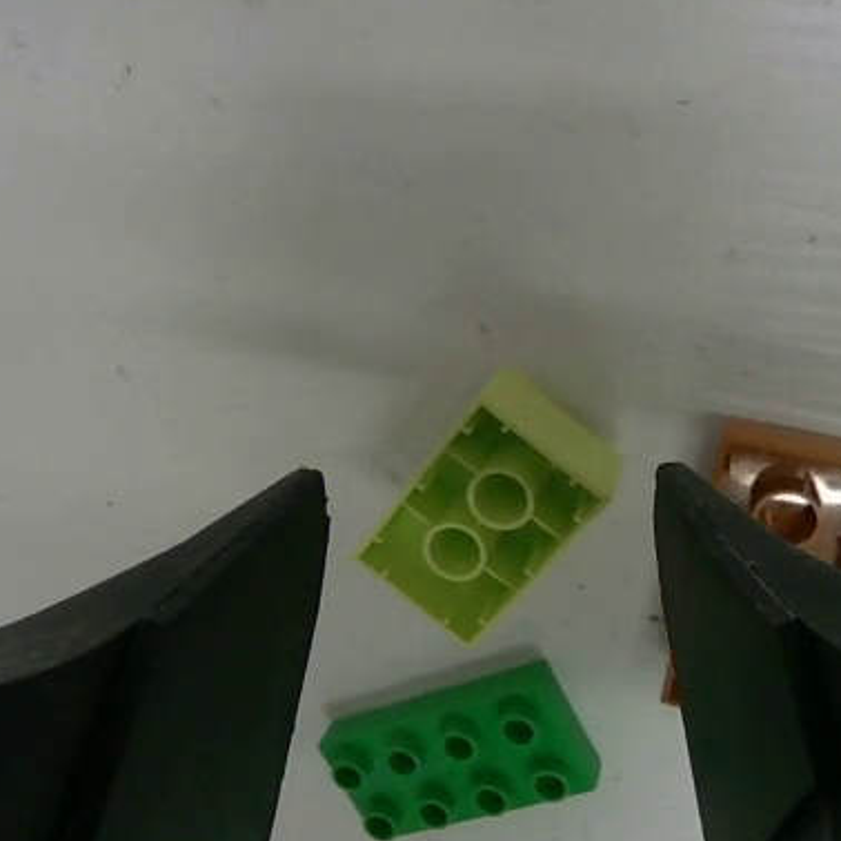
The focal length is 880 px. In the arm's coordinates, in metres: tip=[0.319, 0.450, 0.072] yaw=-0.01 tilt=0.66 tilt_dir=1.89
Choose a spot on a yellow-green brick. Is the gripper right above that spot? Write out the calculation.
Yellow-green brick: pixel (477, 528)
Where the gripper would land: (517, 447)
Error right in the image ≈ -0.008 m
Error up in the image ≈ -0.018 m
Image right, in the arm's axes = (cos(yaw), sin(yaw)) = (cos(-0.01), sin(-0.01)) = (1.000, -0.010)
Image up, in the arm's axes = (-sin(yaw), cos(yaw)) = (0.010, 1.000)
Move = error right × image right + error up × image up = -0.008 × (1.000, -0.010) + (-0.018) × (0.010, 1.000) = (-0.008, -0.018) m
Goal = tip + move = (0.319, 0.450) + (-0.008, -0.018) = (0.311, 0.432) m
Length of the move = √((-0.008)² + (-0.018)²) = 0.01970 m
Lined up (within 0.02 m)? 0.01970 < 0.02, so yes
